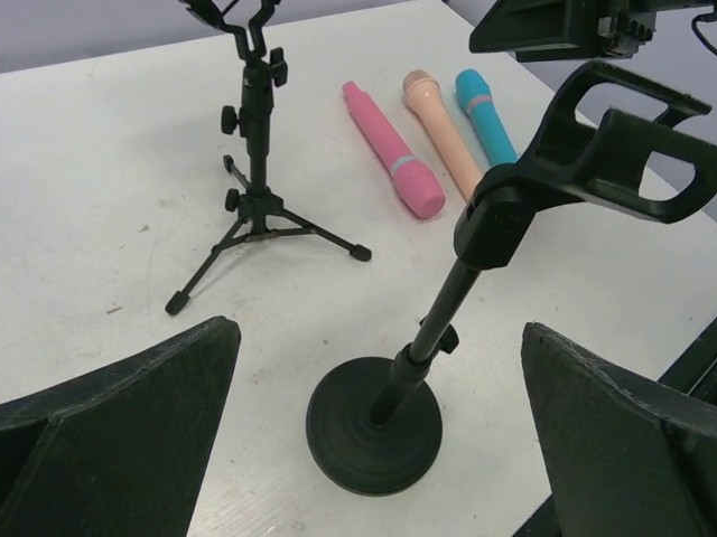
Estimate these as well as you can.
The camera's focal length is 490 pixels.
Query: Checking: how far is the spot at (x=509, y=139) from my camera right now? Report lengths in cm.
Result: 67.4cm
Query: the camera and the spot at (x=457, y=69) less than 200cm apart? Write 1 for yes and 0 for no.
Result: 1
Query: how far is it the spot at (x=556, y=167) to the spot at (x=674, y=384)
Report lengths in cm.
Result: 45.6cm
